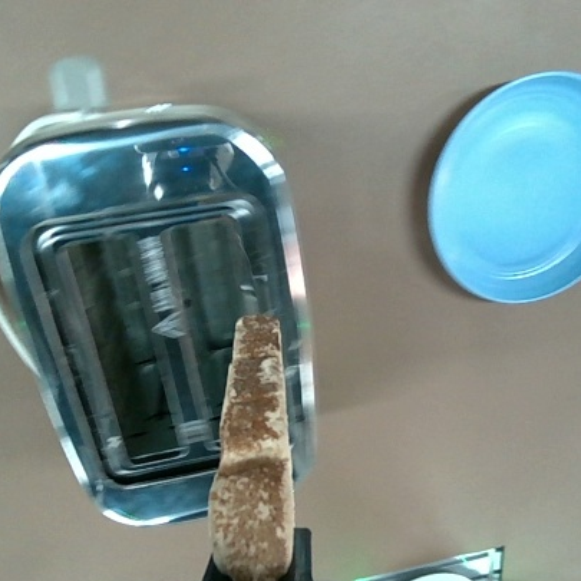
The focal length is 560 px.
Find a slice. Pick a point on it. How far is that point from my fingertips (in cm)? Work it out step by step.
Where the fingertips would meet: at (265, 560), depth ≈ 16.4 cm
Slice: at (254, 458), depth ≈ 13.9 cm
Forward = object depth - fingertip depth = 13.9 - 16.4 = -2.5 cm
Right of the fingertips ≈ -0.1 cm
Down from the fingertips ≈ -3.5 cm
Distance = √(forward² + right² + down²) = √((-2.5)² + (-0.1)² + (-3.5)²) = 4.3 cm
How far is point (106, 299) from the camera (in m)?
0.298
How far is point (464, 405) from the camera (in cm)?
59.5
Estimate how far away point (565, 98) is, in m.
0.466
